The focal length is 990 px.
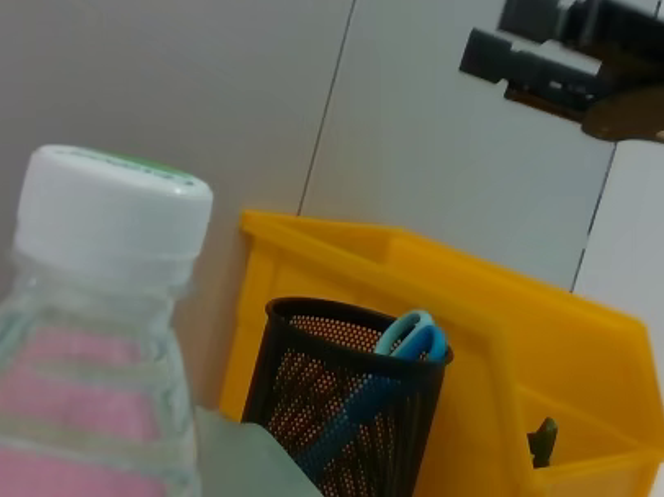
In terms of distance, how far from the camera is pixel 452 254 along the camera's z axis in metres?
0.628

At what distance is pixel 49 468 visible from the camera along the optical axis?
0.532 feet

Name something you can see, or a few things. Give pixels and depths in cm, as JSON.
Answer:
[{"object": "pen holder", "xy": [342, 460], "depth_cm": 40.6}, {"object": "yellow bin", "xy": [481, 411], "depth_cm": 45.0}]

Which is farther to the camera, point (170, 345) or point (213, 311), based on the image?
point (213, 311)

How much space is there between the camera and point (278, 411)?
0.413m

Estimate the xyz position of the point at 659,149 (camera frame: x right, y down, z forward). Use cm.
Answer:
(28.9, -8.7, 87.6)

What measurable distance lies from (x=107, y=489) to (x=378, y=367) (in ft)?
0.765

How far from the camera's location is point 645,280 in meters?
0.886

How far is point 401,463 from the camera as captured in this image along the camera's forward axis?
0.414 m

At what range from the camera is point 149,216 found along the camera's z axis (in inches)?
6.29

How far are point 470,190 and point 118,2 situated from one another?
0.352m

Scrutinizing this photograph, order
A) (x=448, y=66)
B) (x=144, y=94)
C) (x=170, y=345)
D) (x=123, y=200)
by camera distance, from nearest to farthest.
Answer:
1. (x=123, y=200)
2. (x=170, y=345)
3. (x=144, y=94)
4. (x=448, y=66)

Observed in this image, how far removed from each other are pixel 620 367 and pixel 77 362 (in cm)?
42.9

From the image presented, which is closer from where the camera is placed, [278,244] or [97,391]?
[97,391]

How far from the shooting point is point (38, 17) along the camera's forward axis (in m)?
0.430

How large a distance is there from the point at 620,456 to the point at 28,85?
33.2cm

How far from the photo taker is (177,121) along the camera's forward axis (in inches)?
19.90

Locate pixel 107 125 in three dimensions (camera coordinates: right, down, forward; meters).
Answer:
(-0.107, -0.059, 0.474)
